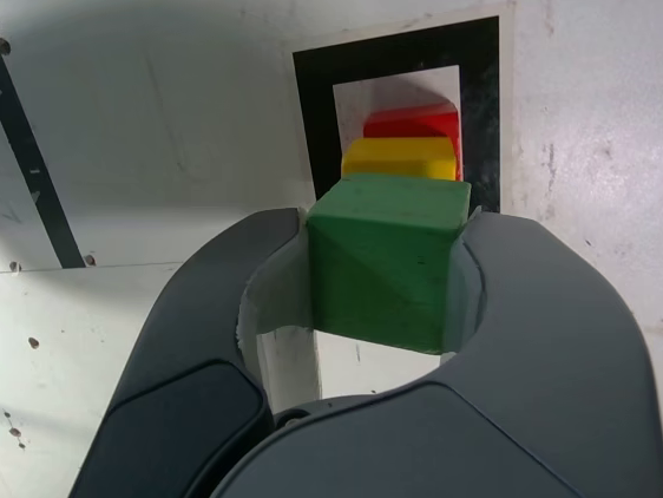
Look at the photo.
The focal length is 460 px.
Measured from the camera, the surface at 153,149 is 266 mm away.
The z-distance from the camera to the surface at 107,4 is 237 mm.
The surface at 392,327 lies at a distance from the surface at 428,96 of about 151 mm.
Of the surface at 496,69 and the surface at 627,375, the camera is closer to the surface at 627,375.
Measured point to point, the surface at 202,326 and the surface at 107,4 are 232 mm apart.
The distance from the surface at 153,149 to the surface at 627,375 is 259 mm.
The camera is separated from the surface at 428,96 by 230 mm.
